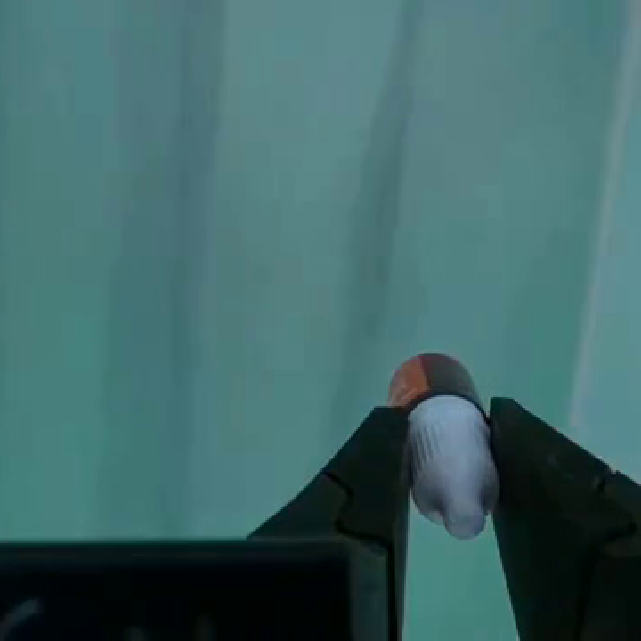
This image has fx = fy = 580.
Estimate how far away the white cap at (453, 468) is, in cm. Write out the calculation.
Real size ≈ 2.3 cm
Edges: (447, 395), (459, 537)
Size in the image = √((459 - 447)² + (537 - 395)²) = 143 px
Depth = focal length · real size / size in the image = 580 · 2.3 / 143 = 9.3 cm
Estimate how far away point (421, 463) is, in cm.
9.0
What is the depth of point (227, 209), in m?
0.14
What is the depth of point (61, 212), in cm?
13.7
